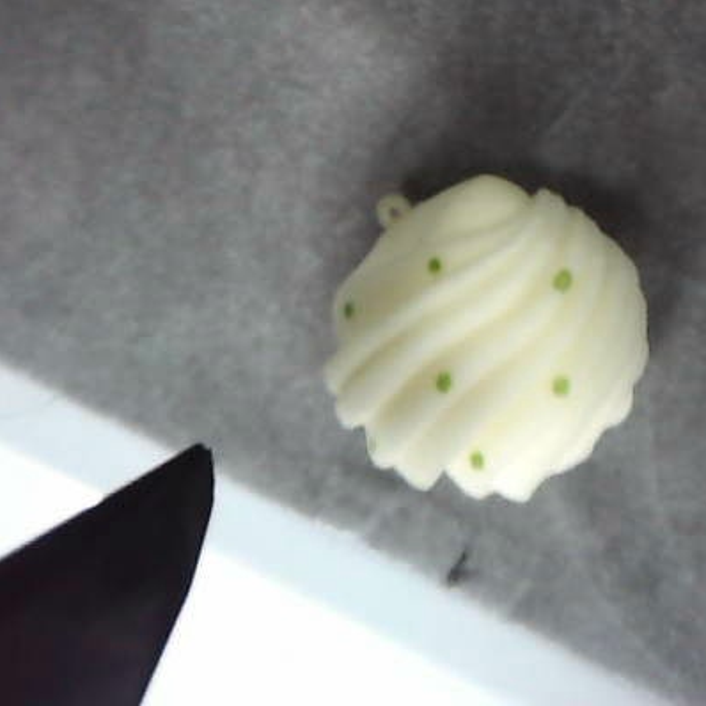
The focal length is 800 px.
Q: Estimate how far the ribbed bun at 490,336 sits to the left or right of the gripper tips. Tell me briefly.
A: Roughly 3 mm to the right.
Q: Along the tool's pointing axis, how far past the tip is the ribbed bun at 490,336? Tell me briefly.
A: 12 mm or so.
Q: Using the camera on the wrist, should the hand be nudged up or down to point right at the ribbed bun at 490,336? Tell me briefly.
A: Camera frame says up.
